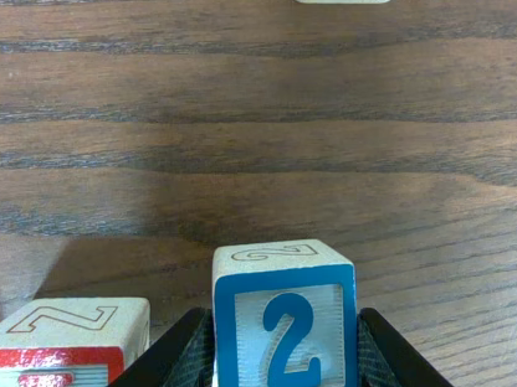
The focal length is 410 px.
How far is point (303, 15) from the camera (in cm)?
11.1
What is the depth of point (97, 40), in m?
0.103
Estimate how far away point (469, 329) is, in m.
0.124
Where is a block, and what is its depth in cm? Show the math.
Position in the image: (283, 280)
Edges: (216, 328), (354, 319)
Apparent size = √((354 − 216)² + (328 − 319)²) = 138 px
Real size ≈ 2.8 cm
Distance = focal length × real size ÷ apparent size = 410 × 2.8 ÷ 138 = 8.3 cm
